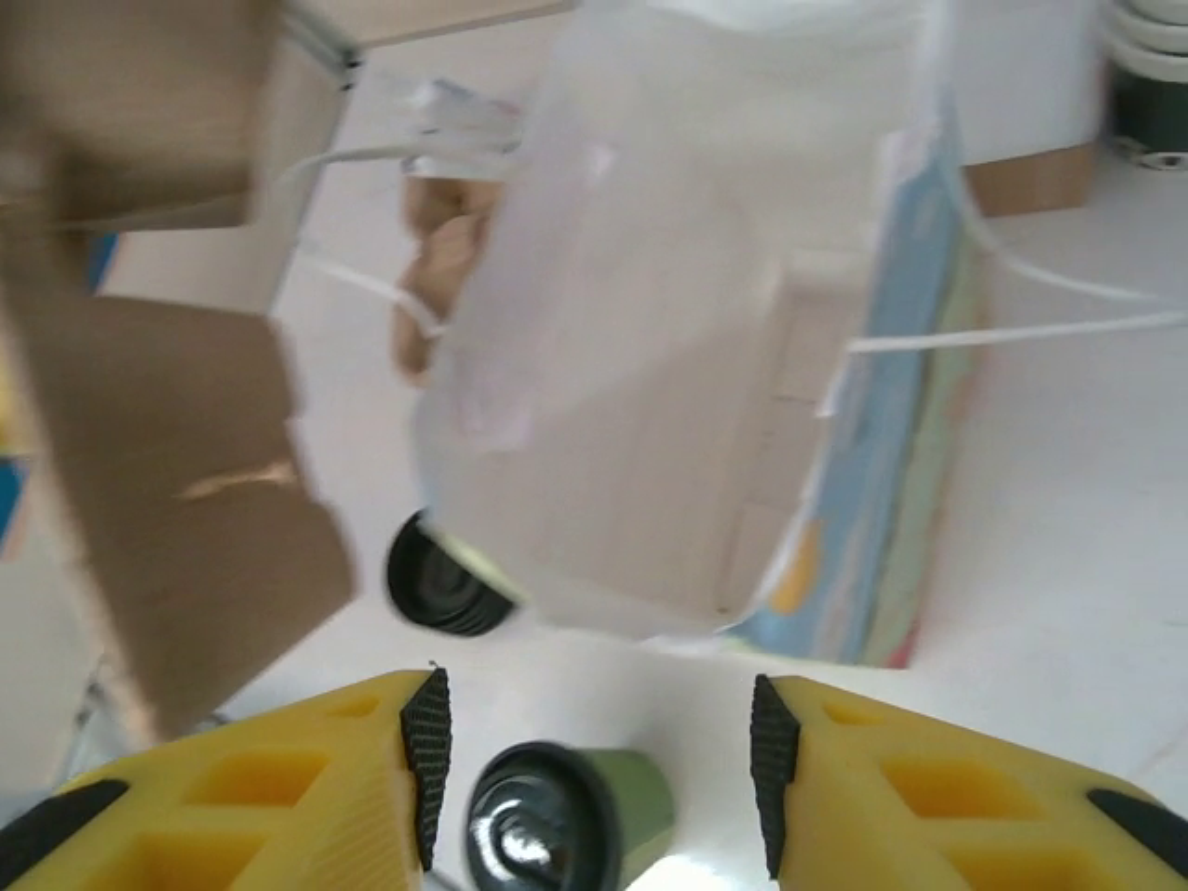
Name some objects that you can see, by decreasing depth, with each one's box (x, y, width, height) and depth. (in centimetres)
brown cardboard box: [965, 143, 130, 74], 38.0 cm
black plastic cup: [466, 742, 210, 149], 34.3 cm
brown cardboard box: [0, 0, 351, 742], 12.5 cm

